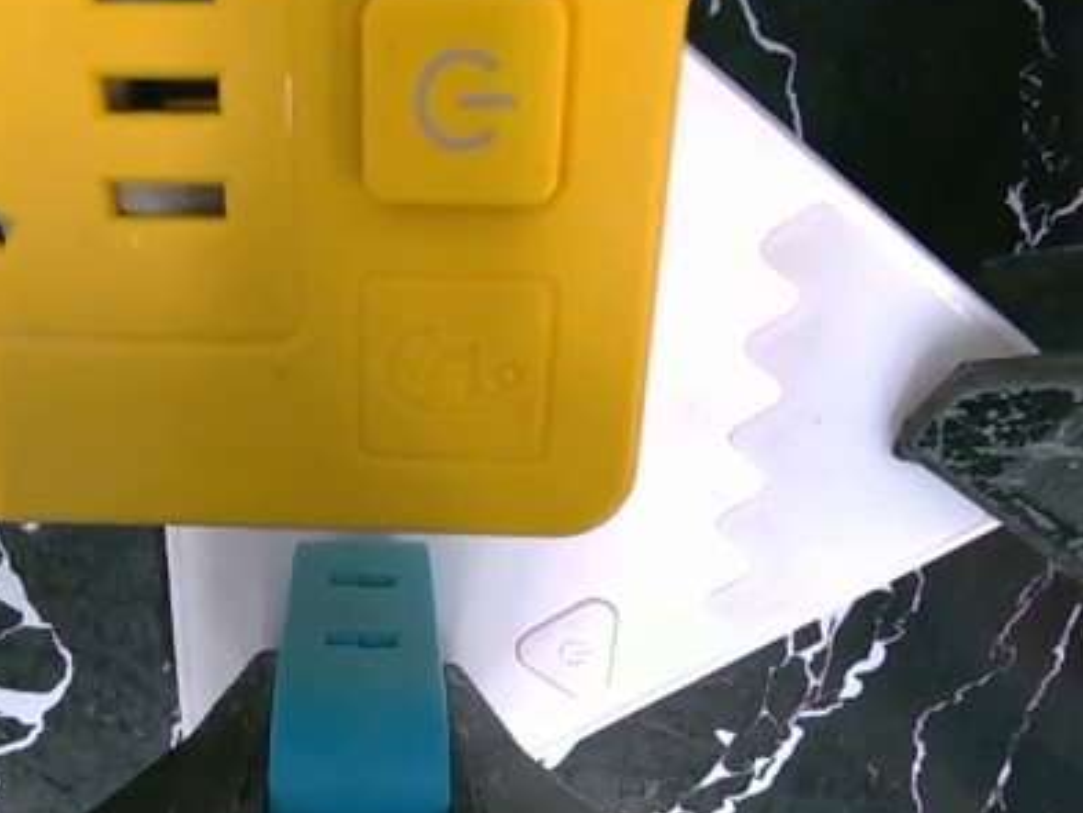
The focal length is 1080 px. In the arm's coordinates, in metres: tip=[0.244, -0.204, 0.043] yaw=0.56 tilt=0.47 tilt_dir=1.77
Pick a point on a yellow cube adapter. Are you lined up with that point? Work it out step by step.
Yellow cube adapter: pixel (205, 197)
Spot straight below the gripper: (335, 568)
Gap right in the picture ≈ -0.019 m
Gap up in the picture ≈ 0.071 m
Picture right, in the arm's axes = (cos(yaw), sin(yaw)) = (cos(0.56), sin(0.56)) = (0.847, 0.531)
Picture up, in the arm's axes = (-sin(yaw), cos(yaw)) = (-0.531, 0.847)
Move = gap right * picture right + gap up * picture up = -0.019 * (0.847, 0.531) + 0.071 * (-0.531, 0.847) = (-0.054, 0.050) m
Goal = tip + move = (0.244, -0.204) + (-0.054, 0.050) = (0.190, -0.154) m
Length of the move = sqrt((-0.054)^2 + 0.050^2) = 0.074 m
Lined up (within 0.02 m)? 0.074 >= 0.02, so no
